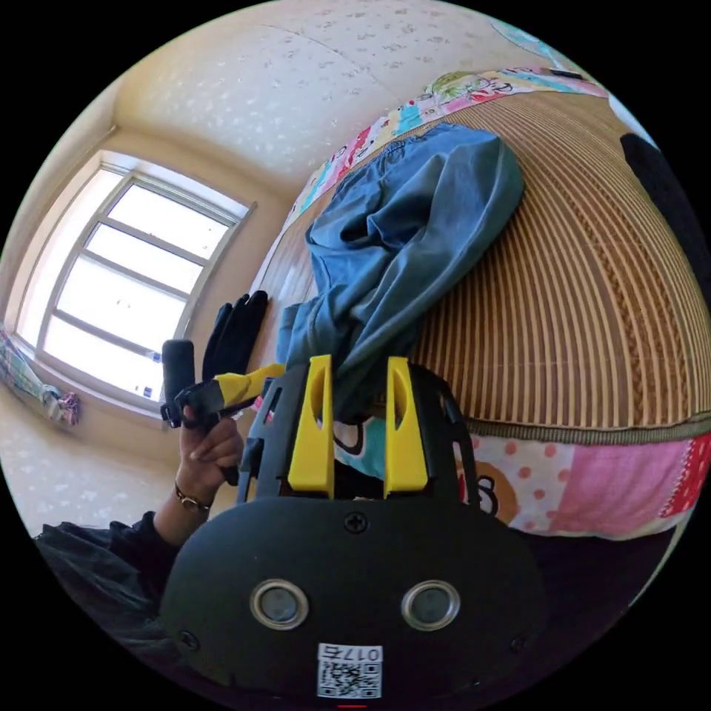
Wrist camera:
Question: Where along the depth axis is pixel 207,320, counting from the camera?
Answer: It's roughly 1227mm from the lens.

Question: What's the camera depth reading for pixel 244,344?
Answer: Looks like 607mm.

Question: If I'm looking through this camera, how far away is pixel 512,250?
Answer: Depth: 139mm.

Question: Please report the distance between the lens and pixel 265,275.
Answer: That's 876mm.

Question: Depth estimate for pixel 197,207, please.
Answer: Roughly 1142mm.

